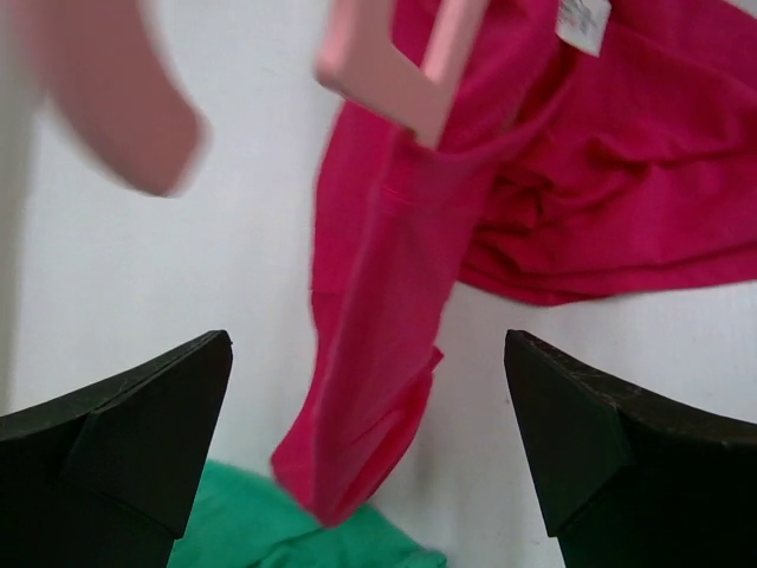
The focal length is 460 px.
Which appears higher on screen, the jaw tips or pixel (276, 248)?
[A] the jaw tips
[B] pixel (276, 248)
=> B
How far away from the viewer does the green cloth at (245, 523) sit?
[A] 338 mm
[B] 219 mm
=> A
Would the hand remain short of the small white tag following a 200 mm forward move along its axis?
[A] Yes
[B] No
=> B
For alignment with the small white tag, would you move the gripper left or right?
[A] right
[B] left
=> A
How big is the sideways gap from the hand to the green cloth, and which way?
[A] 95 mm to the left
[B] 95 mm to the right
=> A
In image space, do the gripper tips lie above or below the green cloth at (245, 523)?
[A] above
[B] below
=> A
